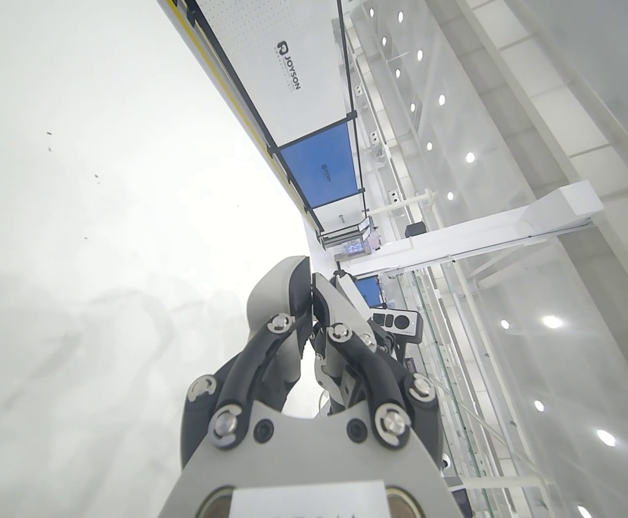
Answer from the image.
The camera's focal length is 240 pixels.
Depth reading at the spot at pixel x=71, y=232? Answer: 14 centimetres
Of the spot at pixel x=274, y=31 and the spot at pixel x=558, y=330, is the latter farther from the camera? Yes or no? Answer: Yes
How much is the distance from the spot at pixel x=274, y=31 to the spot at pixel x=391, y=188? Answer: 395 centimetres
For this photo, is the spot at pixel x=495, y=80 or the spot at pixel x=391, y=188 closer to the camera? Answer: The spot at pixel x=495, y=80
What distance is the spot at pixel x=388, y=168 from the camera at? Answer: 494 centimetres
